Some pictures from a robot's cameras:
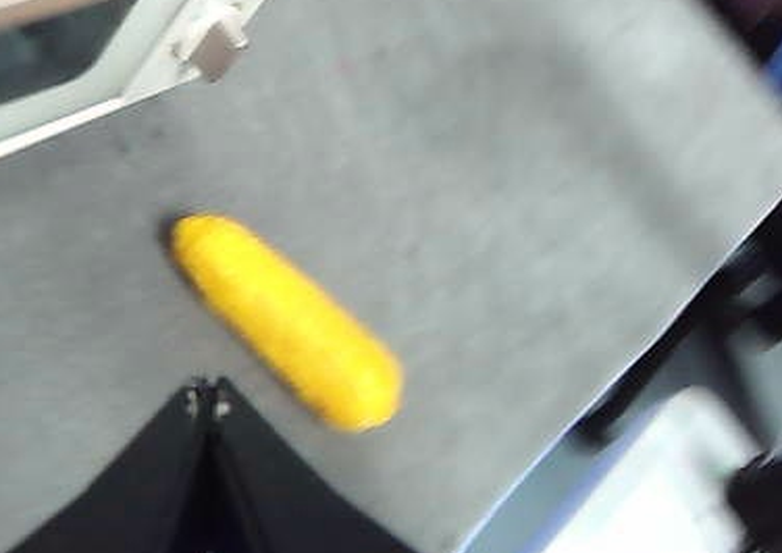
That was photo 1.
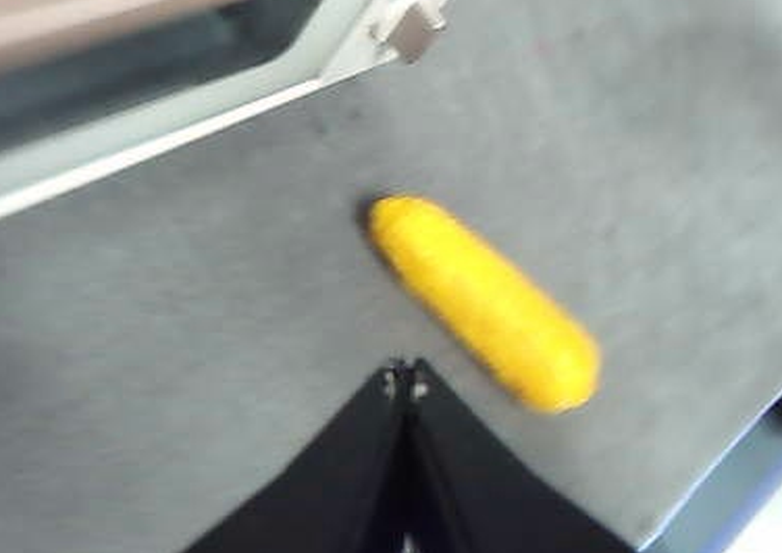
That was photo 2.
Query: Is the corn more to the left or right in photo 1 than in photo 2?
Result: left
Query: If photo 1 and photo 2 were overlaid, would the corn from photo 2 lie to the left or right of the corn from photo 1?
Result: right
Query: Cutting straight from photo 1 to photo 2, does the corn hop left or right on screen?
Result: right
